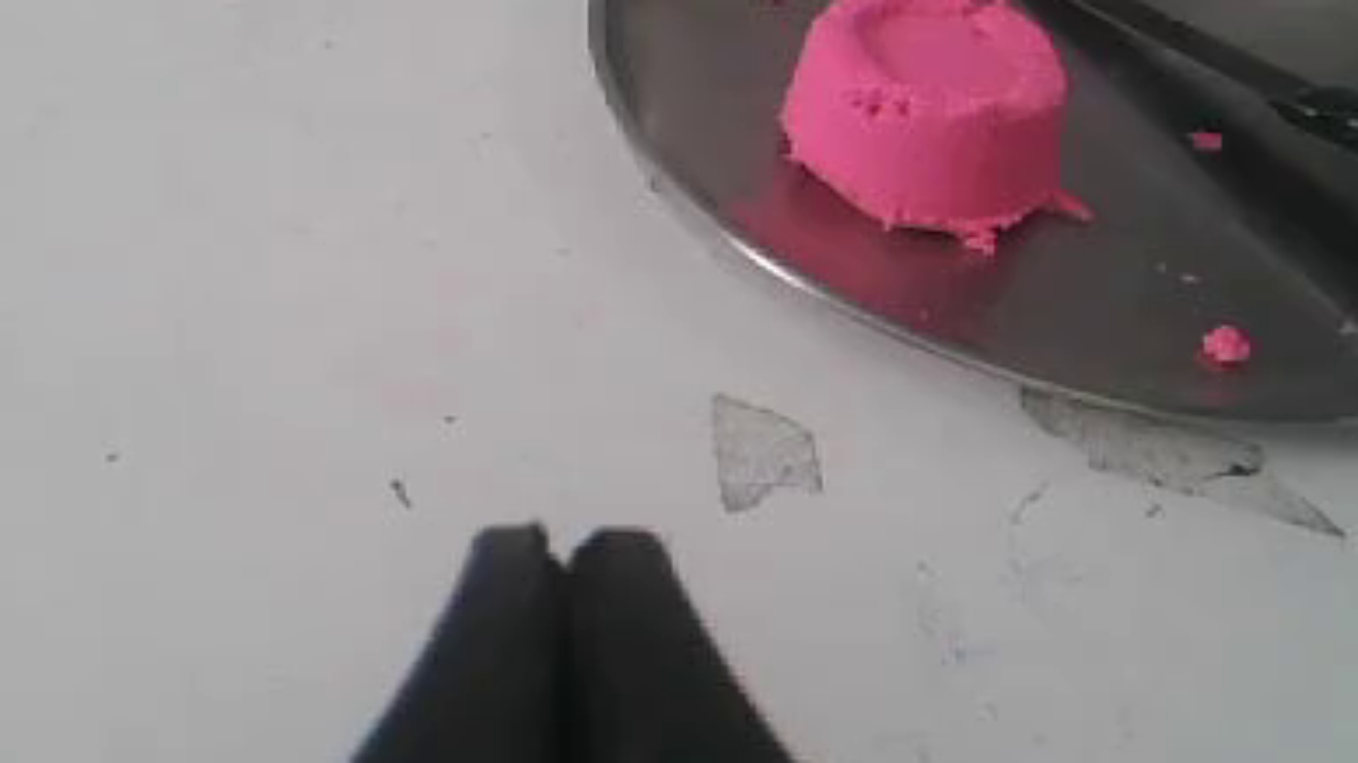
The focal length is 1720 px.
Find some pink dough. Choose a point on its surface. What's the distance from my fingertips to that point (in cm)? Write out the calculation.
Where the fingertips would meet: at (568, 654), depth ≈ 12.0 cm
Pink dough: at (929, 106), depth ≈ 37.8 cm
Forward = object depth - fingertip depth = 37.8 - 12.0 = 25.8 cm
Right of the fingertips ≈ 8.3 cm
Down from the fingertips ≈ -5.1 cm
Straight-line distance = sqrt(forward^2 + right^2 + down^2) = sqrt(25.8^2 + 8.3^2 + (-5.1)^2) = 27.6 cm
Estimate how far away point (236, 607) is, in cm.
30.7
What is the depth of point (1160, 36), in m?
0.45
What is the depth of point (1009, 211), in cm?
39.4
